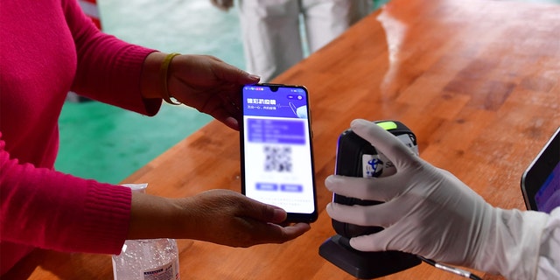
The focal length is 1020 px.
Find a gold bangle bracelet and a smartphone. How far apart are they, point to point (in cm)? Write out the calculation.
Gold bangle bracelet: at (165, 77), depth ≈ 123.0 cm
Smartphone: at (278, 149), depth ≈ 112.1 cm
Difference across the image ≈ 16.1 cm
Depth difference = 123.0 - 112.1 = 10.9 cm
Distance = sqrt(difference across the image^2 + depth difference^2) = sqrt(16.1^2 + 10.9^2) = 19.4 cm
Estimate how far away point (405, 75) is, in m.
1.525
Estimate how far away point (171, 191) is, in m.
1.246
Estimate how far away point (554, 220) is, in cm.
98.2
